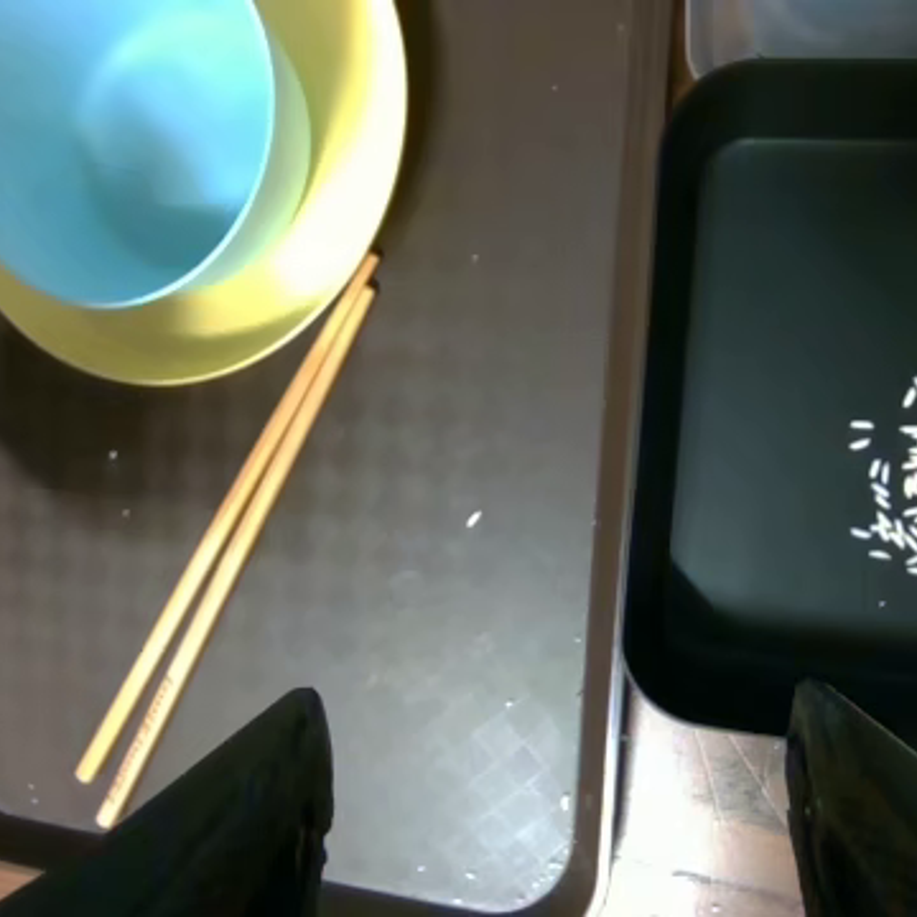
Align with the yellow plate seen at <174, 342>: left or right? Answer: That's left.
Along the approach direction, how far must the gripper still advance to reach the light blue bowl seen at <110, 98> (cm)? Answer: About 25.4 centimeters.
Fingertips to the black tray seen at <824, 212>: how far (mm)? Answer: The black tray seen at <824, 212> is 212 millimeters away.
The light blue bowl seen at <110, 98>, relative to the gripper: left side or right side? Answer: Going by the photo, left.
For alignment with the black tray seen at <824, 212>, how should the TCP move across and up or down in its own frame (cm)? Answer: The sideways and vertical offset from the gripper's axis to the black tray seen at <824, 212> is 8.6 centimeters right and 3.4 centimeters up.
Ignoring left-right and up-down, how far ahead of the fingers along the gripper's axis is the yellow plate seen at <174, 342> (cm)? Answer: The yellow plate seen at <174, 342>: 21.8 centimeters.
